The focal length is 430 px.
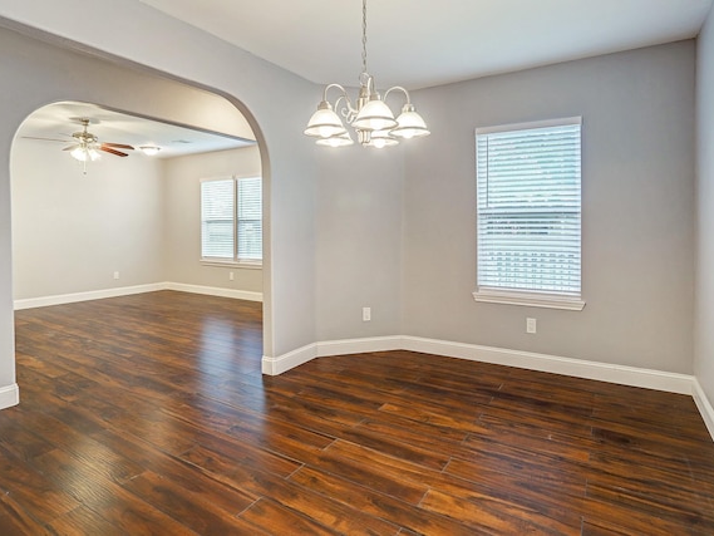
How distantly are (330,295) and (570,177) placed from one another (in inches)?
93.7

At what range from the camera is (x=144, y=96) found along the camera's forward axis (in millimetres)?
4128

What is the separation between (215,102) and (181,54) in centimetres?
223

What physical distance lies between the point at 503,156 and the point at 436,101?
881 mm

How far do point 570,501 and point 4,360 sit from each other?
371 cm

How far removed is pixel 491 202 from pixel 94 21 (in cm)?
322

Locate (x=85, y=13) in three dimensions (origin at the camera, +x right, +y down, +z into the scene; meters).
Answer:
(-1.46, -1.37, 2.30)

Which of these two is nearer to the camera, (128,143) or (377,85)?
(377,85)

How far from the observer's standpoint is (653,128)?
3.32 meters

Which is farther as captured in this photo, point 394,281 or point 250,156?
point 250,156

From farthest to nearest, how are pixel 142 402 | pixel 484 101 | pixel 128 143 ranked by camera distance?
pixel 128 143 → pixel 484 101 → pixel 142 402

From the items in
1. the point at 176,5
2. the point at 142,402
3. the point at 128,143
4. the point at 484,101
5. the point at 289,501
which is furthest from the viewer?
the point at 128,143

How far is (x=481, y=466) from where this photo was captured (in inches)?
91.1

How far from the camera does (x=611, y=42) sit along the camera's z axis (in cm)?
324

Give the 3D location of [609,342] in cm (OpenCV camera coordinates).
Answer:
(207, 61, 358)

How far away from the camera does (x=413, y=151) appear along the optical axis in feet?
14.3

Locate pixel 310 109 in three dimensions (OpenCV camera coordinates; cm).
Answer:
(-44, -149, 408)

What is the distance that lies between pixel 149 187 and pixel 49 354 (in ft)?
16.9

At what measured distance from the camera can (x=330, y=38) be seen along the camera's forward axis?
124 inches

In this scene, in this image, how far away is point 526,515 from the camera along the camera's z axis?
192cm

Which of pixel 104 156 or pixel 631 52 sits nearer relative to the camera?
pixel 631 52

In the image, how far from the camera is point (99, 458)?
2.37m

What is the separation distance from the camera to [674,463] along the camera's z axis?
7.67ft
